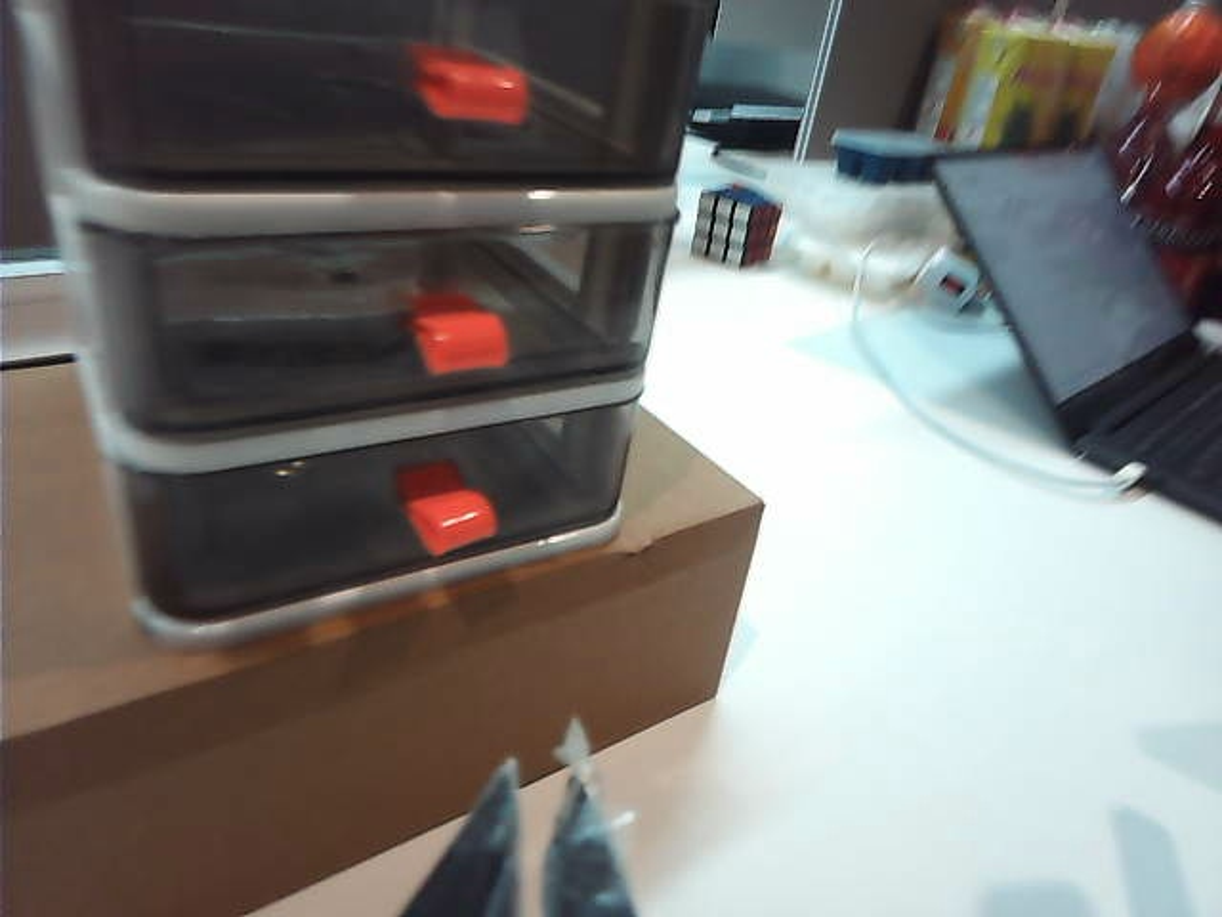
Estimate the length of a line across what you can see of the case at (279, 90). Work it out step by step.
True size ≈ 13.7 cm
Edges: (58, 90), (690, 90)
Size in pixels = 690 − 58 = 632 px
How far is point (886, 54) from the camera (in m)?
1.04
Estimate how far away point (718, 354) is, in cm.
64.2
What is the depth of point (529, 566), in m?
0.25
